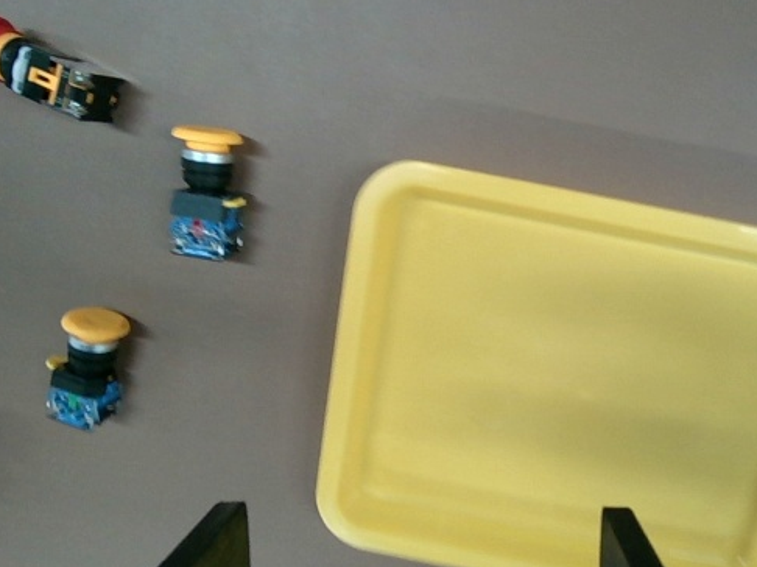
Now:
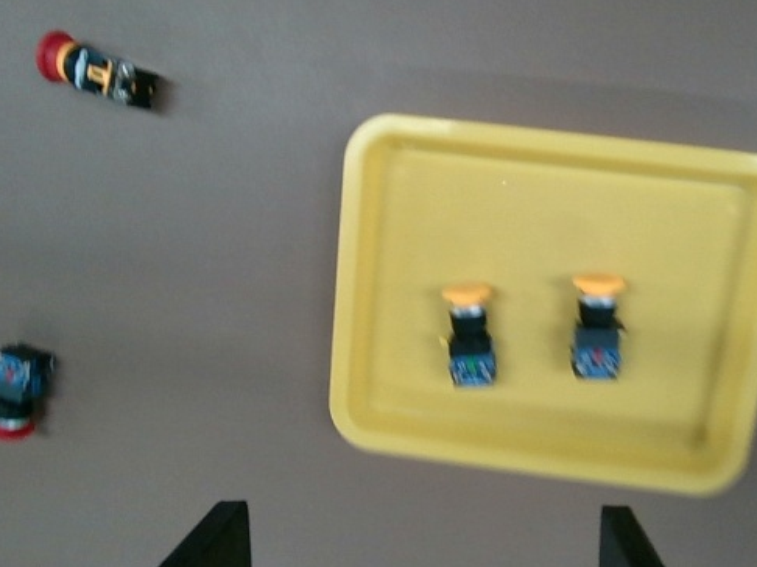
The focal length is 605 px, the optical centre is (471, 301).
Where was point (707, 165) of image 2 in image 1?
out of view
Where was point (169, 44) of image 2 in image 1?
[138, 43]
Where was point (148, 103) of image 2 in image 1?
[110, 116]
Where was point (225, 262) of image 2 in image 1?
[197, 313]
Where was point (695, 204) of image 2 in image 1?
out of view
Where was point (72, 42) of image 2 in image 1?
[11, 33]
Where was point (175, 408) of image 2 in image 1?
[129, 475]
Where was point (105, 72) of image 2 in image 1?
[52, 77]
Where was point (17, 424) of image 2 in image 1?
out of view
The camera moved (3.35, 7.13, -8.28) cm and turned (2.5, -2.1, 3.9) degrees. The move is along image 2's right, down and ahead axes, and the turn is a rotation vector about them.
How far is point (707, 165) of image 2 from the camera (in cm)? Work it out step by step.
Match in image 1: out of view, so can't triangulate
Estimated depth: about 42.6 cm
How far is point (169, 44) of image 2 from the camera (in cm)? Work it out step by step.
Match in image 1: (138, 43)
Lens distortion: small
Without the rotation = (138, 43) rotated by (-2.5, 2.1, -3.9) degrees = (156, 100)
Shift in y = 100 - 44 = 56 px
Pixels from centre = 100 - 301 = -201 px
Depth = (focal length * move down - pixels from centre * move ahead) / shift = (605 * 7.13 - (-201) * (-8.28)) / 56 = (4313.65 - 1664.28) / 56 = 2649.37 / 56 = 47.3 cm
